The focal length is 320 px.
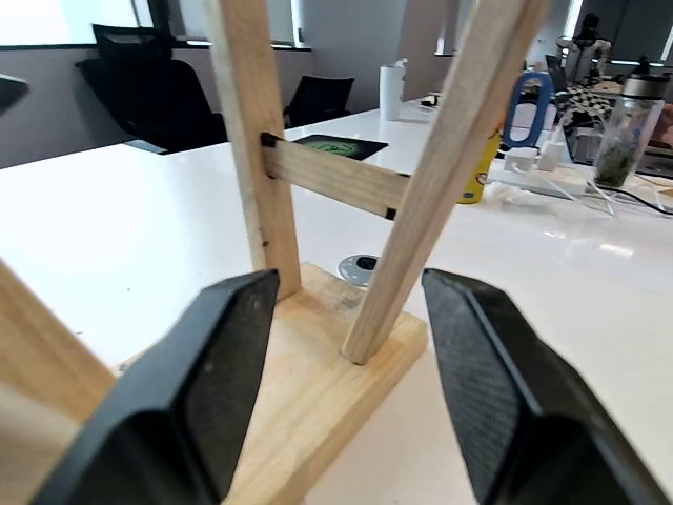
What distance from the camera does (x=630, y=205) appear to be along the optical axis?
502 millimetres

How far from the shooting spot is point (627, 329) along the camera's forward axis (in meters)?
0.27

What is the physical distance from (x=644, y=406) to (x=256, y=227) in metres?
0.29

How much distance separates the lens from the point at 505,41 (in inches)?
3.54

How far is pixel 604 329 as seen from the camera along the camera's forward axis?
271 millimetres

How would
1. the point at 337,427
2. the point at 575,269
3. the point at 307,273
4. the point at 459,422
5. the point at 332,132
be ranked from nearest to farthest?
the point at 459,422 → the point at 337,427 → the point at 307,273 → the point at 575,269 → the point at 332,132

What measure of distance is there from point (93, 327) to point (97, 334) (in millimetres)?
10

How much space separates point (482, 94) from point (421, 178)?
0.107 ft

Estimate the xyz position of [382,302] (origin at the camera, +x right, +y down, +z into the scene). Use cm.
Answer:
(2.0, 1.8, 16.0)

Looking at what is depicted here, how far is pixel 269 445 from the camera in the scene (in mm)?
160

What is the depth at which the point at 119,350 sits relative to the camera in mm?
241

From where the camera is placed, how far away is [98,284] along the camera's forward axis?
311 mm

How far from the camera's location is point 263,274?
9.1 centimetres

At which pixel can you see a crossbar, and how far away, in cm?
(331, 174), 17.4 cm

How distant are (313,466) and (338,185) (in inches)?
5.75

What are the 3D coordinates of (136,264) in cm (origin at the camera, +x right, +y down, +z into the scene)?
(-22.0, -0.3, 34.1)

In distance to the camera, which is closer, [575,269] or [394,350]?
[394,350]

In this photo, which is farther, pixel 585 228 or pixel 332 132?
pixel 332 132
